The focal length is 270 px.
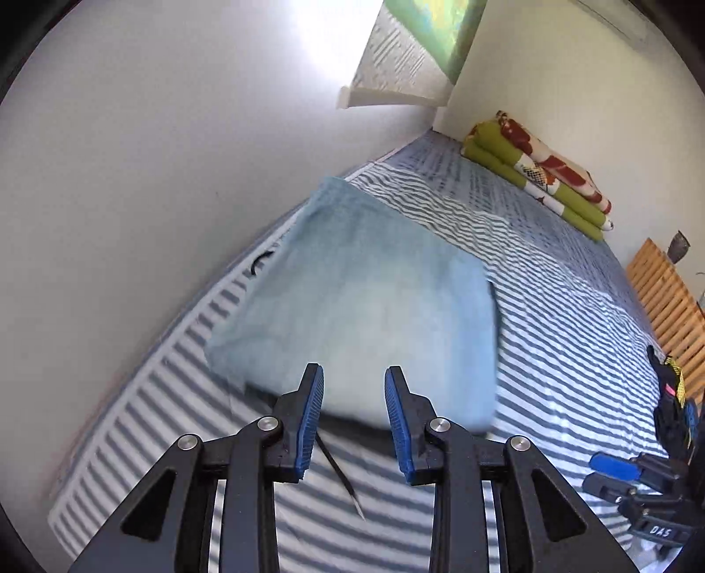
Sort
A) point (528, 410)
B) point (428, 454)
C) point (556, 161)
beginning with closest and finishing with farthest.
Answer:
1. point (428, 454)
2. point (528, 410)
3. point (556, 161)

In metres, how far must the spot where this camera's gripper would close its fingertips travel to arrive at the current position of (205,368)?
0.247

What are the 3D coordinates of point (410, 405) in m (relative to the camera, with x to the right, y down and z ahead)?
(0.022, 0.040, 0.092)

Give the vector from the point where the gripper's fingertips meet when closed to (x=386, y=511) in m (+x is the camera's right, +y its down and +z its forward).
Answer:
(0.043, 0.226, 0.119)

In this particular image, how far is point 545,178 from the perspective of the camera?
3.421ft

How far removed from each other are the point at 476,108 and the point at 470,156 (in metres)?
0.468

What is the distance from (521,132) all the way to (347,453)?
61.08 inches

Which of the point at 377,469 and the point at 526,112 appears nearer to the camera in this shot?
the point at 377,469

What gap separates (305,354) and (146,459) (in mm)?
240

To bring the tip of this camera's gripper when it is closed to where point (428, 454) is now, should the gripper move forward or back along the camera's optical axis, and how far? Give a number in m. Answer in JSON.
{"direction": "back", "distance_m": 0.060}

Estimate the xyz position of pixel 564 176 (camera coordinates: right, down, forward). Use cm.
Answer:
(113.2, -63.3, 99.3)

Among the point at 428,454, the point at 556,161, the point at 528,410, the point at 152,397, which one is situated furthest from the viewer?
the point at 556,161

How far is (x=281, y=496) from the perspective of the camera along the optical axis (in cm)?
24.3

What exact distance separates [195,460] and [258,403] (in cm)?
24.6

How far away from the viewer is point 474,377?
34.9 cm

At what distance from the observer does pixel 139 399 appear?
0.236 metres

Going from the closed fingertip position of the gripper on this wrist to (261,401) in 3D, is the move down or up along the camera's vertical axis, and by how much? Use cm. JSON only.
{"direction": "down", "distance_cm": 8.9}

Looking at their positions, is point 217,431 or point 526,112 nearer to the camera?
point 217,431

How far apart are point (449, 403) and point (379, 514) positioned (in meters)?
0.172

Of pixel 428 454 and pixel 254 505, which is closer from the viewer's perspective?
pixel 254 505

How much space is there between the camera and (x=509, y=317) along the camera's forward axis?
507 millimetres

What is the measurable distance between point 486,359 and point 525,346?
0.176 metres

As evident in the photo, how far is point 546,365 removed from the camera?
44.1 centimetres

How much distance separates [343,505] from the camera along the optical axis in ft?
0.818

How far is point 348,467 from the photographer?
0.281 meters

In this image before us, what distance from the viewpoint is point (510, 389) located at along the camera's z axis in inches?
15.44

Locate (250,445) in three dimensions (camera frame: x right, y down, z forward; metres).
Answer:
(-0.030, 0.045, 0.068)
